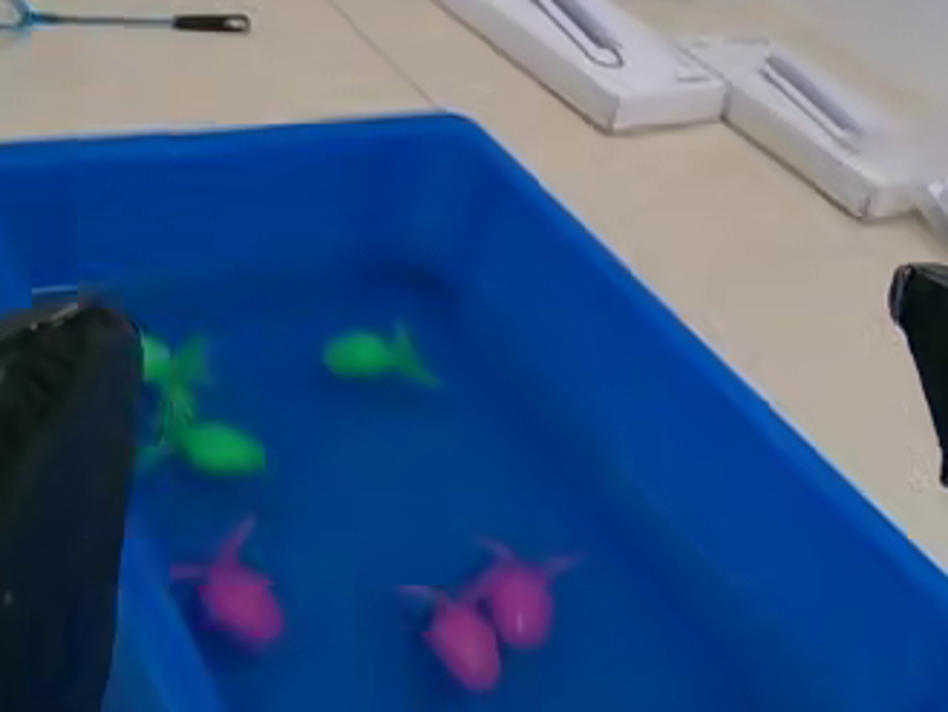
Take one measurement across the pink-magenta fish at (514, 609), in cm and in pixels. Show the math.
True size ≈ 2.3 cm
Endpoints: (504, 645), (527, 564)
Size in the image = √((527 − 504)² + (645 − 564)²) = 84 px
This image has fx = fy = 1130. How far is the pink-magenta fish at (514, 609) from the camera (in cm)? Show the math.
Distance from the camera = focal length × true size ÷ size in the image = 1130 × 2.3 ÷ 84 = 30.9 cm
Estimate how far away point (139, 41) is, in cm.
56.7
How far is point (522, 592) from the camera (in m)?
0.302
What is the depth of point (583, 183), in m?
0.558
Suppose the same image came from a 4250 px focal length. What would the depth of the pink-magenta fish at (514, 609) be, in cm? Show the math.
Distance from the camera = focal length × true size ÷ size in the image = 4250 × 2.3 ÷ 84 = 116.4 cm
